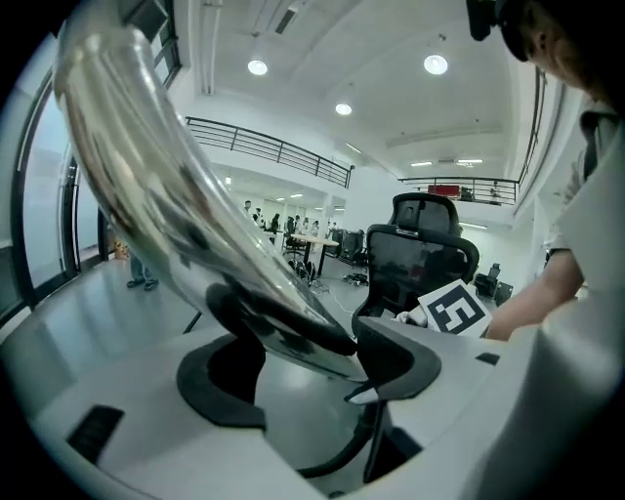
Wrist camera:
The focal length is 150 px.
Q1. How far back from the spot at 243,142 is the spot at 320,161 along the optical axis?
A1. 5.8 feet

